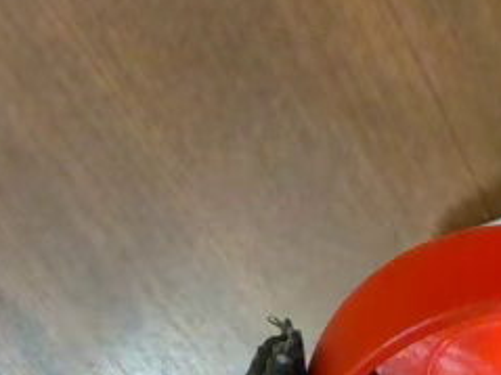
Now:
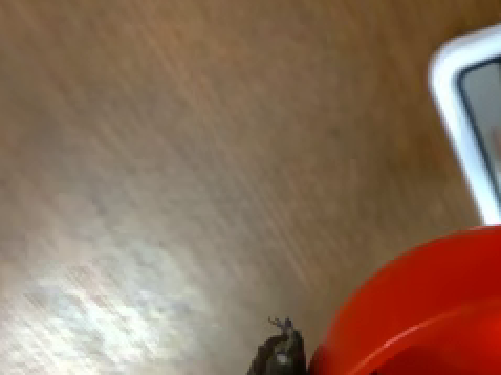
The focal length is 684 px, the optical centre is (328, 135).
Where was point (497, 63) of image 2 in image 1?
hidden
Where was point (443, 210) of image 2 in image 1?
hidden
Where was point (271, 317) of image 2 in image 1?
out of view
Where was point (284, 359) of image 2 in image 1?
on the gripper
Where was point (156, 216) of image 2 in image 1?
out of view
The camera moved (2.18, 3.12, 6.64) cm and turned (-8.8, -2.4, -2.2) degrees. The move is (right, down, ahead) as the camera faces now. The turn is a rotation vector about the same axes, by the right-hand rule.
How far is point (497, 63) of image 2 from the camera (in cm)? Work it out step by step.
In image 1: hidden, so can't triangulate
Depth by eye ≈ 20.9 cm
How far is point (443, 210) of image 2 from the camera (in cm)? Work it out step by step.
In image 1: hidden, so can't triangulate
Depth by eye ≈ 24.9 cm
